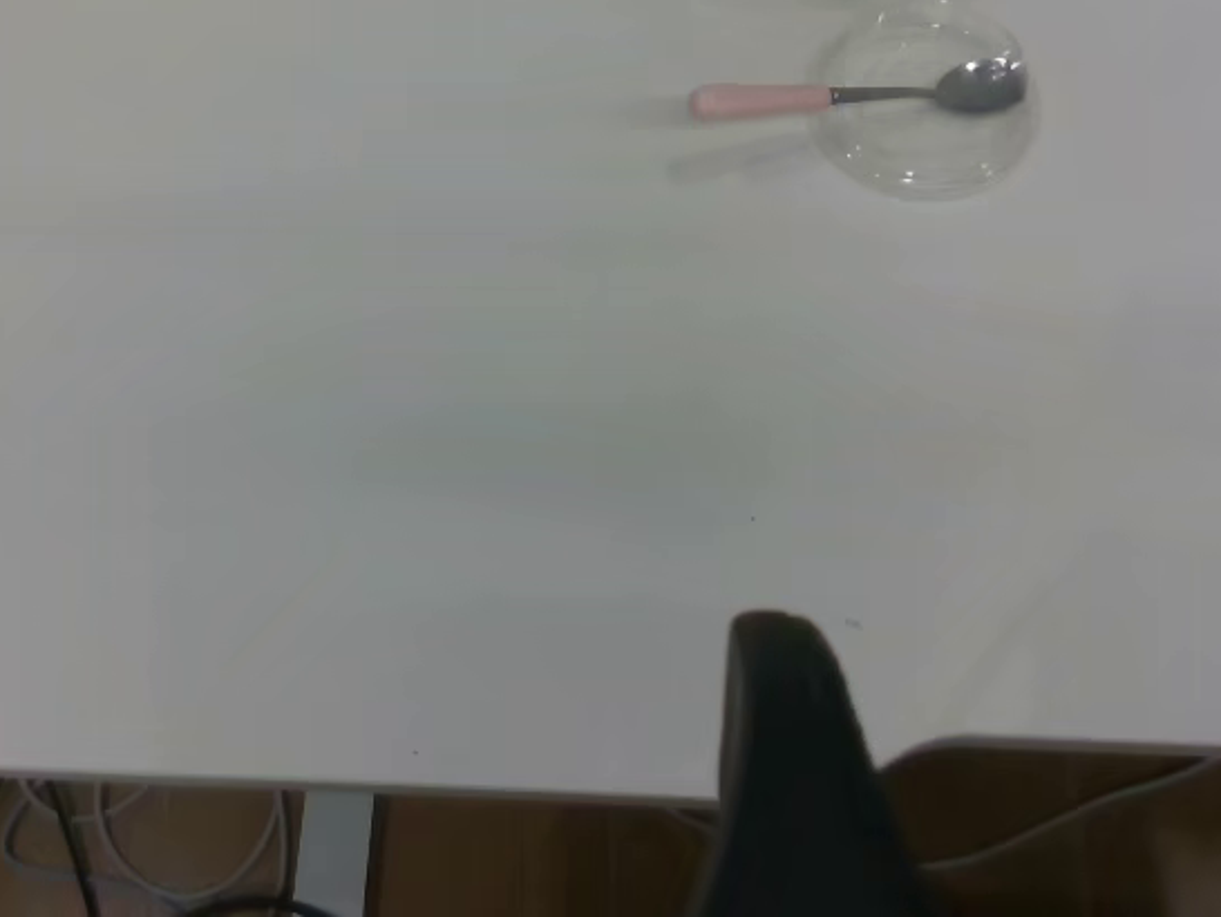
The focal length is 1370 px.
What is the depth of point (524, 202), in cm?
54.3
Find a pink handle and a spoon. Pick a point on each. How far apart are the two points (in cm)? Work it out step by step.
Pink handle: pixel (712, 101), depth: about 55.6 cm
Spoon: pixel (980, 88), depth: about 55.2 cm
Difference in the image plane: about 10.6 cm
Depth difference = 55.6 - 55.2 = 0.4 cm
Total distance = sqrt(difference in the image plane^2 + depth difference^2) = sqrt(10.6^2 + 0.4^2) = 10.6 cm
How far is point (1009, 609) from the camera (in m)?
0.466
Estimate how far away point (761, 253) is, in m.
0.528
